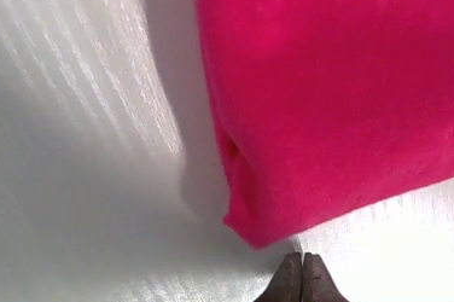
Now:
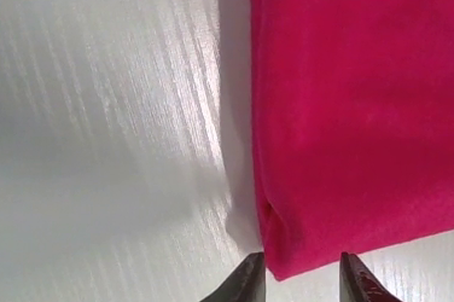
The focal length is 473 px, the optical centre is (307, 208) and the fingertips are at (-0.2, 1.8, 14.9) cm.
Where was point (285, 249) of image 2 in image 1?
[261, 207]
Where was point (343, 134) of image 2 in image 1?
[344, 23]
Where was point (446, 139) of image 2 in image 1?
out of view
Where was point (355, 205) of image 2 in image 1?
[363, 135]
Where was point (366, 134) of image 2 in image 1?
[379, 23]
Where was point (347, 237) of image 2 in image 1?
[351, 184]
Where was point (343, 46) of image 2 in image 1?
out of view
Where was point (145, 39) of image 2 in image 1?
out of view
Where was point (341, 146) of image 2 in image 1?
[341, 43]
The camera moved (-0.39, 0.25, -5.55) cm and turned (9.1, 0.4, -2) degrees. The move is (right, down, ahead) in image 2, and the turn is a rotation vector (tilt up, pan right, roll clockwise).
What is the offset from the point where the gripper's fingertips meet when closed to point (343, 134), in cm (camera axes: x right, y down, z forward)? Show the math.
In image 1: (344, 23)
Lens distortion: small
With the camera's turn undone = (344, 23) rotated by (-9.1, -0.4, 2) degrees = (344, 107)
Disparity in y = 107 - 134 = -27 px
Pixels from centre = 107 - 208 = -101 px
Depth = (focal length × move down - pixels from centre × move ahead) / disparity = (473 × 0.25 - (-101) × (-5.55)) / (-27) = (118.25 - 560.55) / (-27) = -442.3 / (-27) = 16.4 cm
Right of the camera = (x - centre x) × depth / focal length = (343 - 307) × 16.4 / 473 = 1.2 cm
Down from the camera = (y - centre y) × depth / focal length = (134 - 208) × 16.4 / 473 = -2.6 cm
Offset = (right, down, depth) - fingertips = (1.2, -2.6, 16.4) - (-0.2, 1.8, 14.9) = (1.4, -4.4, 1.5) cm
If I closed now, would that point be between the fingertips? no
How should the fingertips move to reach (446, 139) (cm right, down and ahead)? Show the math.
In image 1: out of view, so can't triangulate
Depth ≈ 19.8 cm
Right of the camera = (x - centre x) × depth / focal length = (446 - 307) × 19.8 / 473 = 5.8 cm
Down from the camera = (y - centre y) × depth / focal length = (139 - 208) × 19.8 / 473 = -2.9 cm
Offset = (right, down, depth) - fingertips = (5.8, -2.9, 19.8) - (-0.2, 1.8, 14.9) = (6.0, -4.7, 4.9) cm
If I closed now, would that point be between the fingertips? no
